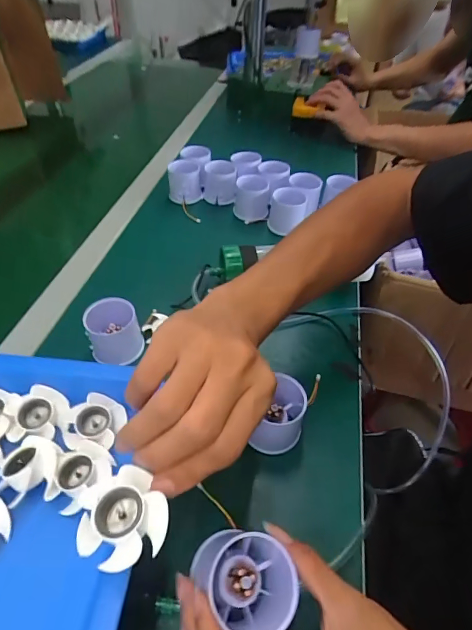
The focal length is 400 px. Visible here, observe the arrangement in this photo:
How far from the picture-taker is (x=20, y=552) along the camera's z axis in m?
0.241

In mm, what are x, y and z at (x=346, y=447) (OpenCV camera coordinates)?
(102, 123, 368)

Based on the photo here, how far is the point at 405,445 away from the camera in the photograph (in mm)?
526

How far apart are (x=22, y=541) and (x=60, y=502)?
0.029 meters

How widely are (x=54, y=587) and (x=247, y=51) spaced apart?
141.0cm

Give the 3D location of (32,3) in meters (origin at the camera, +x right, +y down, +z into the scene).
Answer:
(-0.460, -0.703, 0.898)

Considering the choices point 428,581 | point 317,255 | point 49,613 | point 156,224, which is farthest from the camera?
point 156,224

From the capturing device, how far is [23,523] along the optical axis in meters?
0.249

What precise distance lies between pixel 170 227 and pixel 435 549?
513mm

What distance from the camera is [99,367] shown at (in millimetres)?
307

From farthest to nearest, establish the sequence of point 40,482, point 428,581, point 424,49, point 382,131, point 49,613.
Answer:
1. point 424,49
2. point 382,131
3. point 428,581
4. point 40,482
5. point 49,613

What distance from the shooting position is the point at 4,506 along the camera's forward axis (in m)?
0.250

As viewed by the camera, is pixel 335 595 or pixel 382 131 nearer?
pixel 335 595

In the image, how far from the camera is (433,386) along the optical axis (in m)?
0.655

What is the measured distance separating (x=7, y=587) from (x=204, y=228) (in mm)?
489

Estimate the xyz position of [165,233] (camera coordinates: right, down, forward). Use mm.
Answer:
(-104, -121, 587)

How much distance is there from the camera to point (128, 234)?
1.810 feet

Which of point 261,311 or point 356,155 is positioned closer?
point 261,311

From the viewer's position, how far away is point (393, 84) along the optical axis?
1.097m

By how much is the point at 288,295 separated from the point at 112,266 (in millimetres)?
295

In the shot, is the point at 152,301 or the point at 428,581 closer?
the point at 428,581

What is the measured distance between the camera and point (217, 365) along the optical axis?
8.12 inches

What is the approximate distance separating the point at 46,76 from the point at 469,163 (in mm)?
1093
